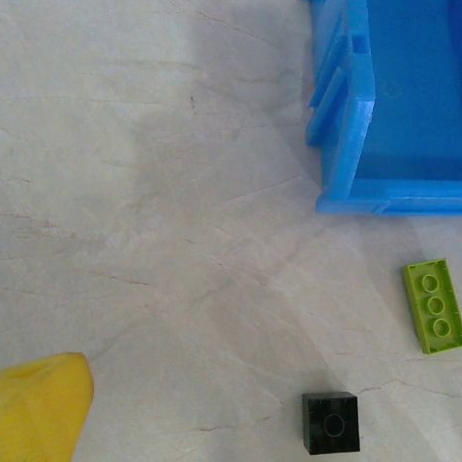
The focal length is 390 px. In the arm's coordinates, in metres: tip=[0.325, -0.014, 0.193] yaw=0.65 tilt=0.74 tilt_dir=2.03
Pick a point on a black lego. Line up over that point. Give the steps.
Black lego: pixel (331, 423)
Going straight down, the gripper lands at: (239, 349)
Error right in the image ~ 0.055 m
Error up in the image ~ -0.045 m
Image right, in the arm's axes = (cos(yaw), sin(yaw)) = (cos(0.65), sin(0.65)) = (0.796, 0.605)
Image up, in the arm's axes = (-sin(yaw), cos(yaw)) = (-0.605, 0.796)
Move = error right * image right + error up * image up = 0.055 * (0.796, 0.605) + (-0.045) * (-0.605, 0.796) = (0.071, -0.003) m
Goal = tip + move = (0.325, -0.014) + (0.071, -0.003) = (0.396, -0.017) m
Length of the move = sqrt(0.071**2 + (-0.003)**2) = 0.071 m
Lined up before moving (within 0.02 m)? 0.071 >= 0.02, so no
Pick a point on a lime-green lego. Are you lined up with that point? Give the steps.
Lime-green lego: pixel (435, 305)
Going straight down, the gripper lands at: (239, 349)
Error right in the image ~ 0.140 m
Error up in the image ~ 0.028 m
Image right, in the arm's axes = (cos(yaw), sin(yaw)) = (cos(0.65), sin(0.65)) = (0.796, 0.605)
Image up, in the arm's axes = (-sin(yaw), cos(yaw)) = (-0.605, 0.796)
Move = error right * image right + error up * image up = 0.140 * (0.796, 0.605) + 0.028 * (-0.605, 0.796) = (0.095, 0.107) m
Goal = tip + move = (0.325, -0.014) + (0.095, 0.107) = (0.420, 0.093) m
Length of the move = sqrt(0.095**2 + 0.107**2) = 0.143 m
Lined up (within 0.02 m)? 0.143 >= 0.02, so no
